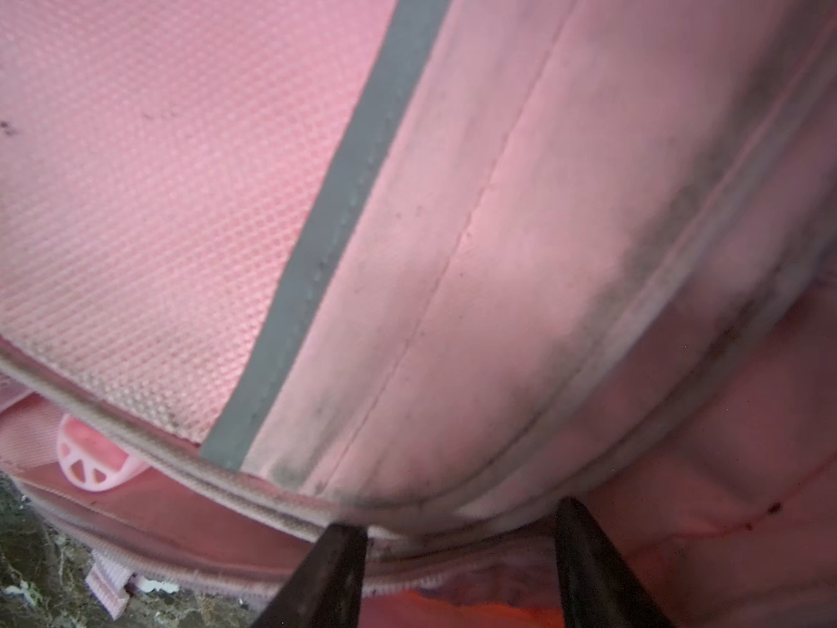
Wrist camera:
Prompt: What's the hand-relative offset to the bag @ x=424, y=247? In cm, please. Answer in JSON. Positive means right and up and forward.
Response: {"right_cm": -0.5, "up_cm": 6.6, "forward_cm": 0.5}

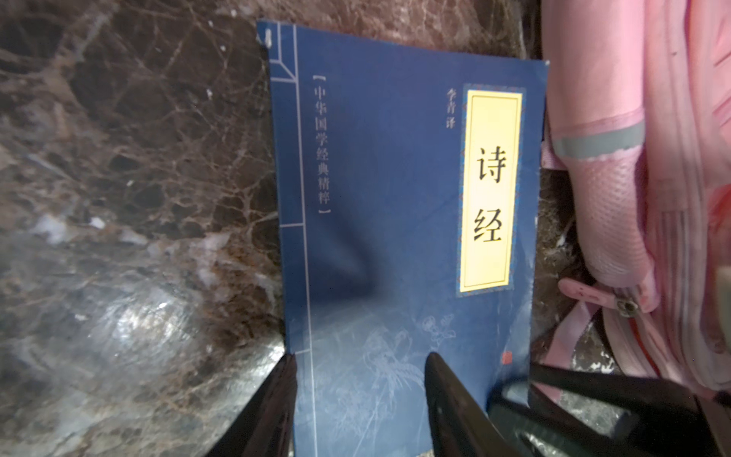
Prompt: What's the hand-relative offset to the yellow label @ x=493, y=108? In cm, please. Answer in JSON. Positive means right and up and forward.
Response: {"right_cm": 6.3, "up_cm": 7.8, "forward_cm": 6.3}

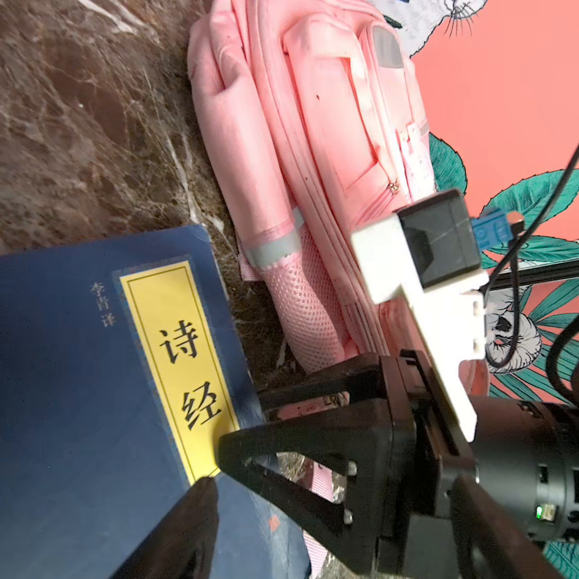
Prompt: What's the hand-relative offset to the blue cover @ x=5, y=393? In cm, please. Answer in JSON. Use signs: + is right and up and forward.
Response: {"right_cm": -9.7, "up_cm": 1.7, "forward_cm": 2.0}

